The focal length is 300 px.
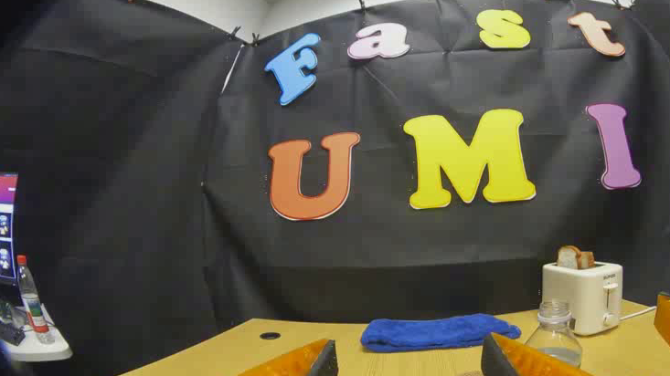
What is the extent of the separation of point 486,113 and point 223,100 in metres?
0.970

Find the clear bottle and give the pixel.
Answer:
[555, 334]

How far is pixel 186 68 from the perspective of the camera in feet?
3.154

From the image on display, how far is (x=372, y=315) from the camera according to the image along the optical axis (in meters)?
0.704

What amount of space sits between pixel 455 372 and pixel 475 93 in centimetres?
80.3

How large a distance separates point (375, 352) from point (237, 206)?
661mm

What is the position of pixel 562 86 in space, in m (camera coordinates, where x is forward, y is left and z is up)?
(0.629, -0.641, 0.382)

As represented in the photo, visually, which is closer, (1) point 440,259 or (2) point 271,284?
(1) point 440,259

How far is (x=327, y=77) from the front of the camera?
0.974m

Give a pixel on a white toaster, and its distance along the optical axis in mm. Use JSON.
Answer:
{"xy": [582, 296], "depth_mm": 342}

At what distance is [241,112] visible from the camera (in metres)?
1.051

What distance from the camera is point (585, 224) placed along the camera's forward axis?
0.538 m

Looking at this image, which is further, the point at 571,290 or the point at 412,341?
the point at 412,341

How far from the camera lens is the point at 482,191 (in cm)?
67.3

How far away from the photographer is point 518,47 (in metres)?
0.719

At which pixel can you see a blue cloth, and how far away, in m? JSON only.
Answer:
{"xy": [438, 332], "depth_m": 0.516}

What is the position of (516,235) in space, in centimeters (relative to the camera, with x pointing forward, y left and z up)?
(60.9, -44.4, -12.6)

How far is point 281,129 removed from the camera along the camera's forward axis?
0.978m

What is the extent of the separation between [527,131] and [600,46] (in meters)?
0.539
